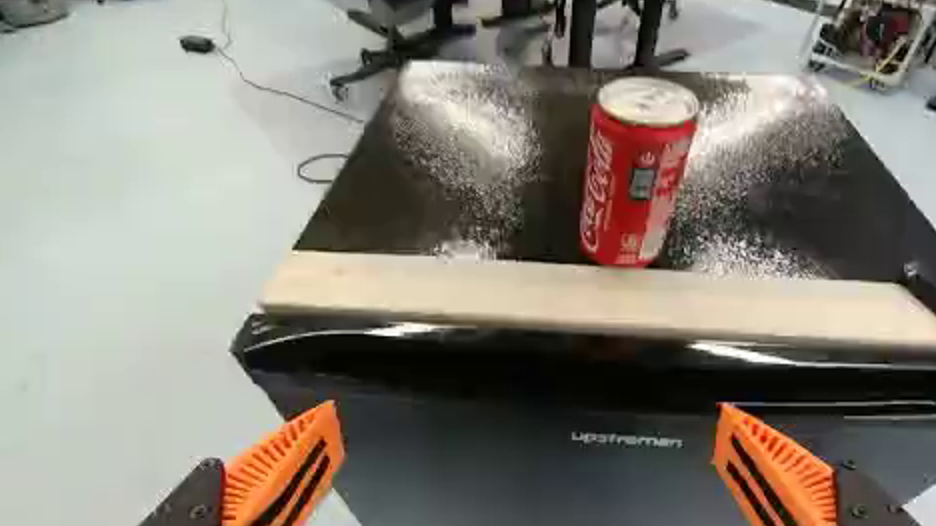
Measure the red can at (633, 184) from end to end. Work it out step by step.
Physical size ≈ 11.0 cm
Opposite edges: (620, 265), (651, 79)
Size in the image = sqrt((651 - 620)^2 + (265 - 79)^2) = 189 px
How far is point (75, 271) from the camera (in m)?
1.452
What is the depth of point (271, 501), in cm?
13.2
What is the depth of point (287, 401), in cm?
30.5
